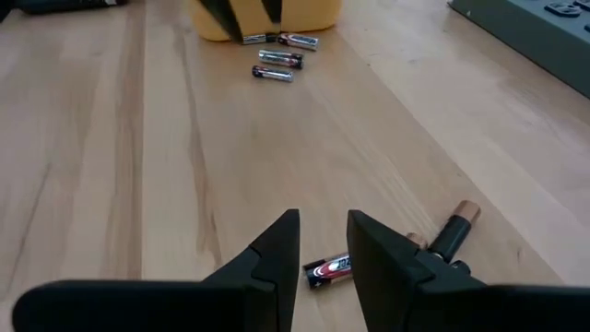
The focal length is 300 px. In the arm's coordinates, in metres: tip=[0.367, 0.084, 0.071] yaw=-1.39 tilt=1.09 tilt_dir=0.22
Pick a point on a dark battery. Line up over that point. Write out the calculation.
Dark battery: pixel (329, 270)
Spot straight below the gripper: (325, 294)
Gap right in the image ≈ 0.003 m
Gap up in the image ≈ 0.010 m
Image right, in the arm's axes = (cos(yaw), sin(yaw)) = (cos(-1.39), sin(-1.39)) = (0.180, -0.984)
Image up, in the arm's axes = (-sin(yaw), cos(yaw)) = (0.984, 0.180)
Move = gap right × image right + gap up × image up = 0.003 × (0.180, -0.984) + 0.010 × (0.984, 0.180) = (0.010, -0.001) m
New position = tip + move = (0.367, 0.084) + (0.010, -0.001) = (0.377, 0.083) m
Length of the move = √(0.010² + (-0.001)²) = 0.010 m
Lined up before moving (within 0.02 m)? 0.010 < 0.02, so yes
